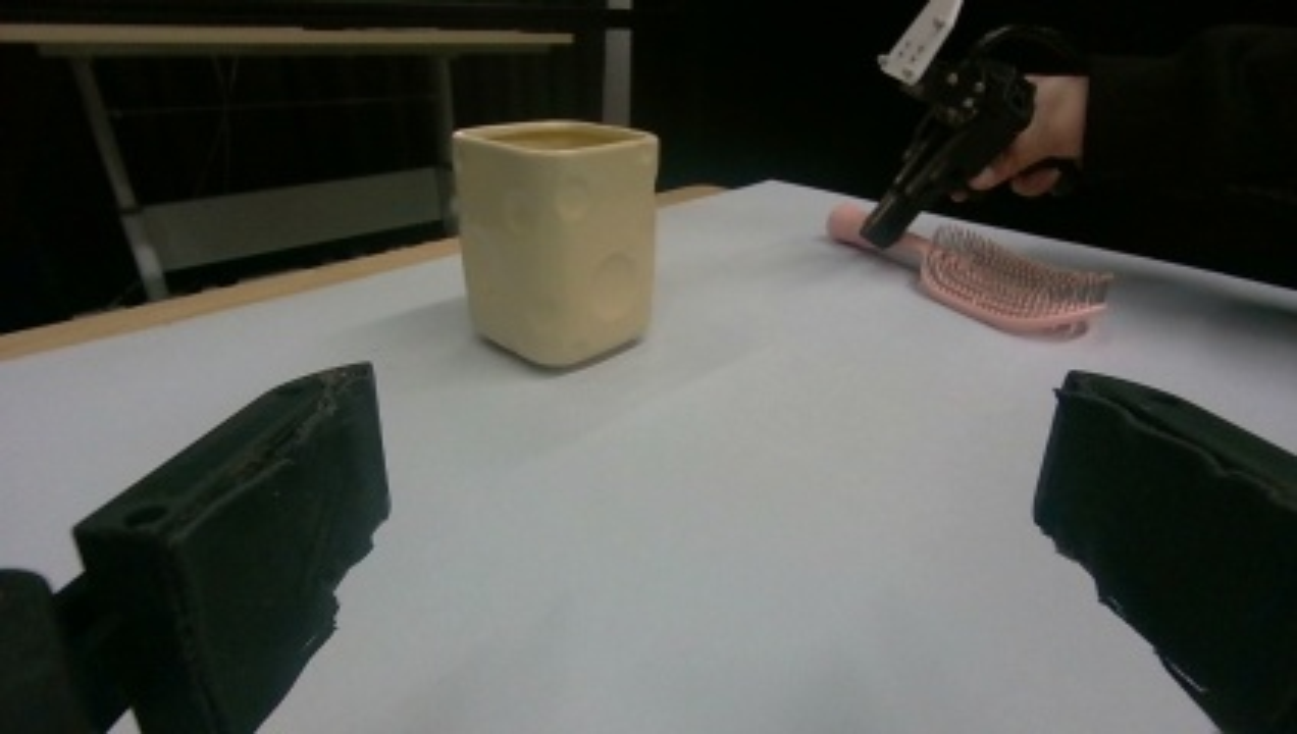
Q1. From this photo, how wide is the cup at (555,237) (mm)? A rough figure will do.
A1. 98 mm

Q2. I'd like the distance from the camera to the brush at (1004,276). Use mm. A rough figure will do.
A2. 447 mm

